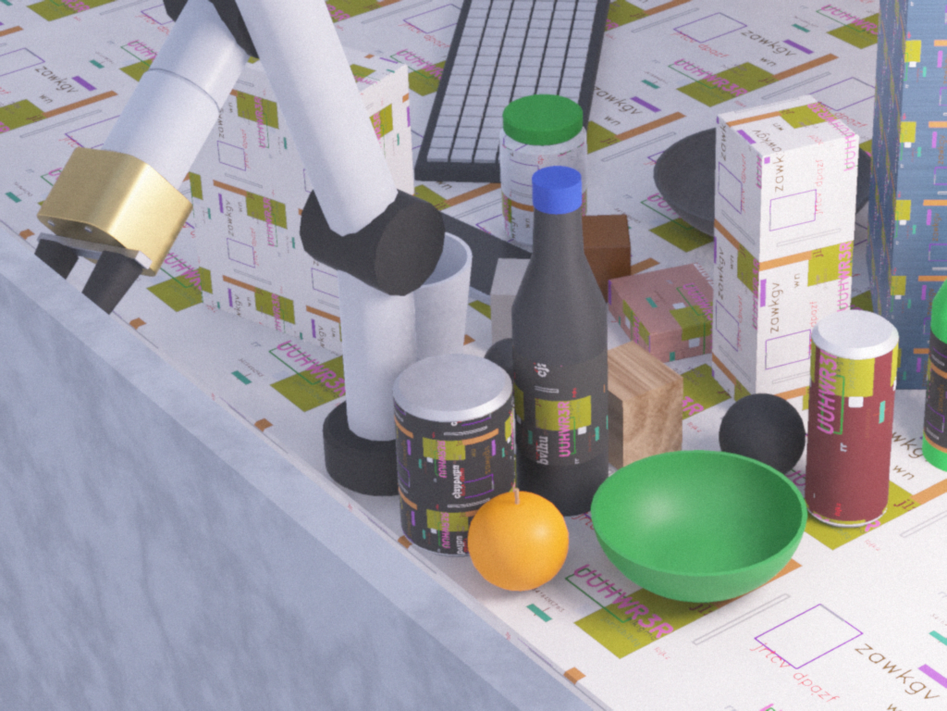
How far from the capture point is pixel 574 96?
2118 millimetres

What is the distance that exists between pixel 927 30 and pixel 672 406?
11.53 inches

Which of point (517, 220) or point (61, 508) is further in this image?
point (517, 220)

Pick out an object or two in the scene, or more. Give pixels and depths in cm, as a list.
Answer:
- ball (764, 430): 163.8 cm
- bowl (698, 523): 162.4 cm

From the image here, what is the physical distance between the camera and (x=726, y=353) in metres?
1.75

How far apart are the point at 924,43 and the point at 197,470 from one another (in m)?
0.73

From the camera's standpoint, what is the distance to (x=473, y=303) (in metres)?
1.88

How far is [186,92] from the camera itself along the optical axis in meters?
1.47

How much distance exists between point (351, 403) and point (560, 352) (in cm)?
16.0

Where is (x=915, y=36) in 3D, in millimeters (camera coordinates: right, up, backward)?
(279, 201, -1617)

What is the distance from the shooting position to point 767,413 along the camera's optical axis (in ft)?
5.39

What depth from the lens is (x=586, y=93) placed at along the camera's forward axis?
2130 mm

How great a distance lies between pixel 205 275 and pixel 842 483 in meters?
0.52

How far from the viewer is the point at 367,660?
3.225ft

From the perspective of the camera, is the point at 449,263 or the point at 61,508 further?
the point at 449,263

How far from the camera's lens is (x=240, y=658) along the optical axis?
108.7 centimetres

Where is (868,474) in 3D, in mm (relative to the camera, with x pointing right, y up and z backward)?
(247, -74, -1602)

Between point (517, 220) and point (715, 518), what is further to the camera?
point (517, 220)
